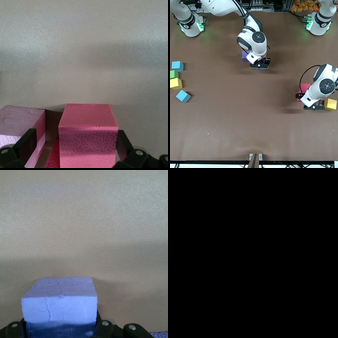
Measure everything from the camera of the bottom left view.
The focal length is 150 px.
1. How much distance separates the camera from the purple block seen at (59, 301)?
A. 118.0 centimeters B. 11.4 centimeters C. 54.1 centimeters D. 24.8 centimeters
B. 11.4 centimeters
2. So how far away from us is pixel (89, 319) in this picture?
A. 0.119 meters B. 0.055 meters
A. 0.119 meters
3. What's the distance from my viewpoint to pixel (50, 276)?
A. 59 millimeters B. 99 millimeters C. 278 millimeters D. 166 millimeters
D. 166 millimeters
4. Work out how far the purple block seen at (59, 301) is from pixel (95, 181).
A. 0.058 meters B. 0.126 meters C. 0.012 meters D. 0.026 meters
B. 0.126 meters
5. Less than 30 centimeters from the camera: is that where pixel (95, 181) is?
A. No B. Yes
B. Yes
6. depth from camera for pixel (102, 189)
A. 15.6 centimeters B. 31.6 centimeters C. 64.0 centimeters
A. 15.6 centimeters
